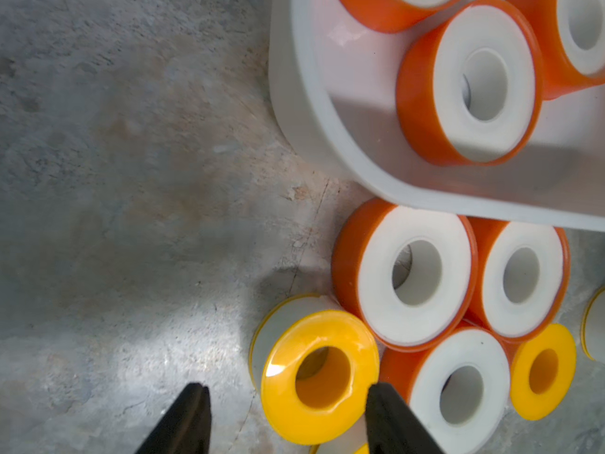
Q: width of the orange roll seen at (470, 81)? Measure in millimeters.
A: 76
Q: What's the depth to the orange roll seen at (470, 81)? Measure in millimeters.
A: 165
